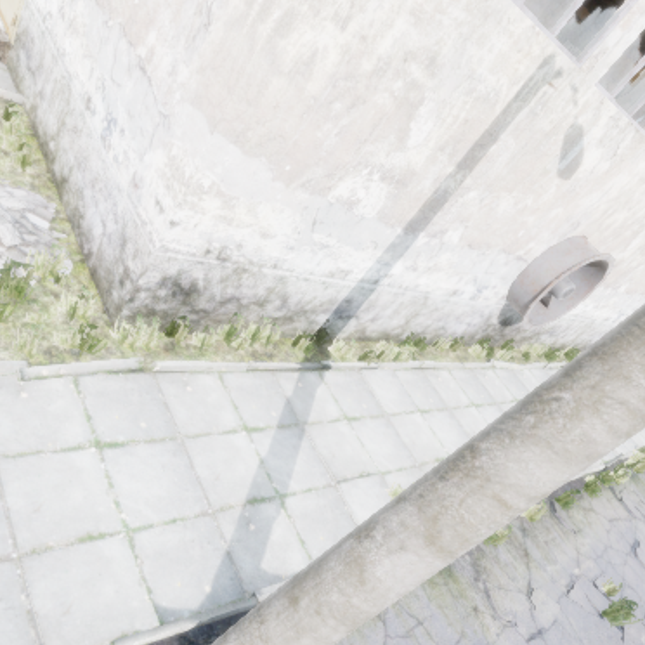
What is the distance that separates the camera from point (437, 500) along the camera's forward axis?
2.76 meters

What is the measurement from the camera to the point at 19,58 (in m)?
9.84

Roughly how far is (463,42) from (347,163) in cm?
177

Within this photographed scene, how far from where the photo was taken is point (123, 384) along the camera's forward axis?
6.55 meters

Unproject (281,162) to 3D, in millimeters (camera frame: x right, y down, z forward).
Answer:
(-470, -1764, 6414)

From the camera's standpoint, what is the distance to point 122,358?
6832 millimetres

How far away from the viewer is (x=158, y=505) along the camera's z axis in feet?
18.5

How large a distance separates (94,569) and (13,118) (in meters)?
7.45

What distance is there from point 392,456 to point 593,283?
696cm

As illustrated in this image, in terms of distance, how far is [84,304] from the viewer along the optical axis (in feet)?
23.4

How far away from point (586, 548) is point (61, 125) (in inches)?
448

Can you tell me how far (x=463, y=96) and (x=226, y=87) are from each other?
3069mm

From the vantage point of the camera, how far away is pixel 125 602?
467 cm

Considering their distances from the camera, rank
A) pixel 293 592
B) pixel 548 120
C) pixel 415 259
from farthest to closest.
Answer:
pixel 415 259 > pixel 548 120 > pixel 293 592

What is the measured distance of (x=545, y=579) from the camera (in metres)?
8.59

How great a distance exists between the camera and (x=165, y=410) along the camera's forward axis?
21.7 feet

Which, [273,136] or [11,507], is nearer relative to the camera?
[11,507]

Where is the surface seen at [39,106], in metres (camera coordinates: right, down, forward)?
(-4.57, -3.41, 9.14)

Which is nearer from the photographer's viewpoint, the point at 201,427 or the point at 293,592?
the point at 293,592

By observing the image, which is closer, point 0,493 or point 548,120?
point 0,493

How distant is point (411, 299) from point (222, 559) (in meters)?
6.18

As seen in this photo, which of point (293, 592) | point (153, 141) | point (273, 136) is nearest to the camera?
point (293, 592)

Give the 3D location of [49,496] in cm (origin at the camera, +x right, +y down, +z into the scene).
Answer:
(-258, 166, 504)
